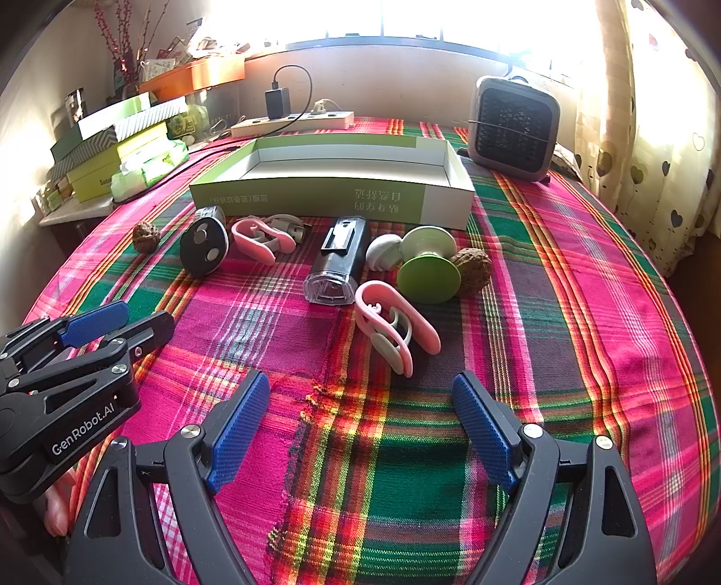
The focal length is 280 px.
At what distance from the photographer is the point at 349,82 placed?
527 millimetres

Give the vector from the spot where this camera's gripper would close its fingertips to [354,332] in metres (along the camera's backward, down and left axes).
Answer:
(-0.012, -0.021, 0.003)

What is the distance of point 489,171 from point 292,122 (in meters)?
0.371

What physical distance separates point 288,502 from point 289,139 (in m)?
0.358

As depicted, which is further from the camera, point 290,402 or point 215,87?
point 215,87

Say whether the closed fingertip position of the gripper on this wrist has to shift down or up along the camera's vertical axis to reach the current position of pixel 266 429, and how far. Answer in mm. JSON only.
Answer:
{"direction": "down", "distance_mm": 19}

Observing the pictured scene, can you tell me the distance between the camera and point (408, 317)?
13.1 cm

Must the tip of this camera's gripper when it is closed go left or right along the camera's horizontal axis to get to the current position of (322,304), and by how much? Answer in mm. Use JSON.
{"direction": "left", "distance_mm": 21}

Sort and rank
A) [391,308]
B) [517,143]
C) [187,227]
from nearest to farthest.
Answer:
1. [391,308]
2. [187,227]
3. [517,143]

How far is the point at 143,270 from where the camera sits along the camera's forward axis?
183 millimetres

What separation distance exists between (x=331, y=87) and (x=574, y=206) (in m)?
0.608

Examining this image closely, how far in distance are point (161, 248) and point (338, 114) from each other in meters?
0.417

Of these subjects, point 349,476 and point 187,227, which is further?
point 187,227

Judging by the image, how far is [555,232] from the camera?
21.4 cm

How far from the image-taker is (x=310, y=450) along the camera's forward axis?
0.332ft

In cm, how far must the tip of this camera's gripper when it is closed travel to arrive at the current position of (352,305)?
4.3

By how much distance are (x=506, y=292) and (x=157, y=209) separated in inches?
14.70

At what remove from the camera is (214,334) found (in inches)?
5.54

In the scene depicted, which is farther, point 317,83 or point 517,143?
point 317,83

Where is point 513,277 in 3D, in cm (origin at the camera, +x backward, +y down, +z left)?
(-17.0, -1.7, -10.8)

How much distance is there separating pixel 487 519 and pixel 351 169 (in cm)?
31.8

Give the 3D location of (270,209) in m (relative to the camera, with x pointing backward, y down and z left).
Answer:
(-0.214, -0.077, 0.073)

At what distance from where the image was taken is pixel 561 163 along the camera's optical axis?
1.195 feet

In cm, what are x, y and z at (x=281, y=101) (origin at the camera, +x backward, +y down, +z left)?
(-43.5, -40.2, 15.5)

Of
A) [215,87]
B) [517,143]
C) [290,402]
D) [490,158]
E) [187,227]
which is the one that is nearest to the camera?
[290,402]

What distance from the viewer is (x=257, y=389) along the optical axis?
103 mm

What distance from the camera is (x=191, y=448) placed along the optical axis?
0.060m
